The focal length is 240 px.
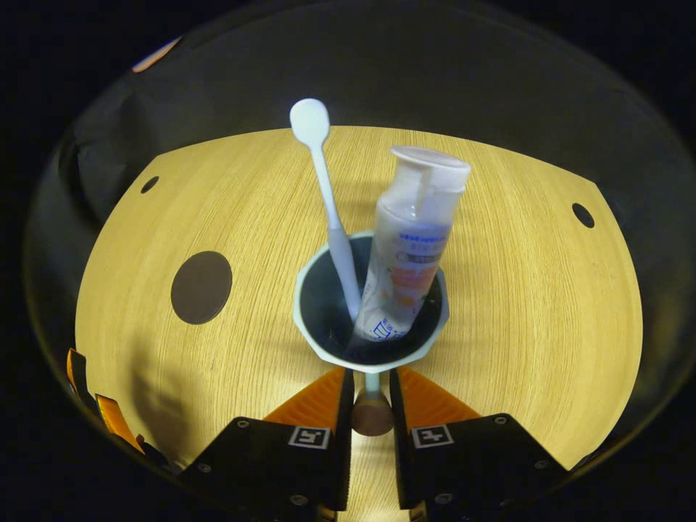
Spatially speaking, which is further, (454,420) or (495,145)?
(495,145)

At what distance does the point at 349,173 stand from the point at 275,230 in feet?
0.460

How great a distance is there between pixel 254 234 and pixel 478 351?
298 millimetres

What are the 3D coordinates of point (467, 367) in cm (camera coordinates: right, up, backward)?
(11.4, -11.7, -18.1)

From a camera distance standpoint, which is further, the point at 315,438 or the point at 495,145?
the point at 495,145

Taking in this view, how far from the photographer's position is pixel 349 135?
36.2 centimetres

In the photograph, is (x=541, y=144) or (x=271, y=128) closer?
(x=541, y=144)

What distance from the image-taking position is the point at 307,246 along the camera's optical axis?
0.260 meters

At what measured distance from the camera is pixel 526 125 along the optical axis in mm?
243

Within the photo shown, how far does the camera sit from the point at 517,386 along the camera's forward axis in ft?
0.522

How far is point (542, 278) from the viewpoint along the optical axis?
210 mm

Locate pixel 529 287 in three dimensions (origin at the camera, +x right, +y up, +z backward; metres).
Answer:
(0.210, -0.034, -0.208)

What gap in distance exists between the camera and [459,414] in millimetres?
72

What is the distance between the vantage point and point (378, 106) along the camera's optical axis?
1.084 ft

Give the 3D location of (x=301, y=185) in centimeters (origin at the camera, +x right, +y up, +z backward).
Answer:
(-6.7, 12.0, -30.9)

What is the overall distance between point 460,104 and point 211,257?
46.3cm

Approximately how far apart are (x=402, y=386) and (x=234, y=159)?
1.556 ft

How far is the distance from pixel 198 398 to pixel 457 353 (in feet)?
0.977

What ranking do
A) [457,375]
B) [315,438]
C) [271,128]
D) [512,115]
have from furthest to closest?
[271,128]
[512,115]
[457,375]
[315,438]

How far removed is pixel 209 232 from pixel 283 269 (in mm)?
147

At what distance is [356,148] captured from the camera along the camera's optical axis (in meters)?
0.341

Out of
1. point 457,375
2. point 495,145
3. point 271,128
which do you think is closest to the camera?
point 457,375

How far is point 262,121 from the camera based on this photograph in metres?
0.402
